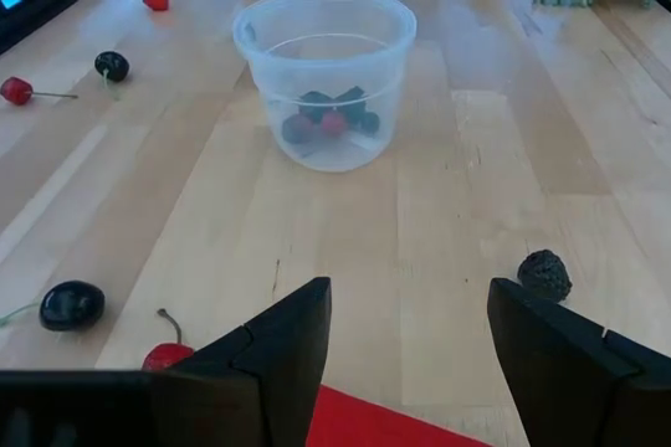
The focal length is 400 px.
Question: If the robot pushed the dark wrinkled round fruit at x=546, y=273 sideways toward the red cherry at x=163, y=355, would it push to the left or right, as seen by the camera?
Options: left | right
Answer: left

Question: Is it wrong to say the red cherry at x=163, y=355 isn't to the left of the dark wrinkled round fruit at x=546, y=273?
Options: yes | no
Answer: yes

